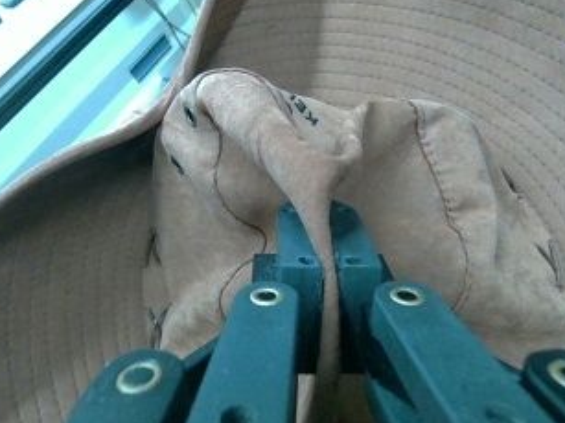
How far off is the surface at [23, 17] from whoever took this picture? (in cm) Around 123.4 centimetres
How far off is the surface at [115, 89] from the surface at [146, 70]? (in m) Around 0.151 metres
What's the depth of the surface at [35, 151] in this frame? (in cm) Around 130.4 centimetres
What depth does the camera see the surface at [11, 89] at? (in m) Around 0.931 metres
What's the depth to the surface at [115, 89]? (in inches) Around 57.2 inches
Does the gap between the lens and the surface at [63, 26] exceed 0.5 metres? Yes
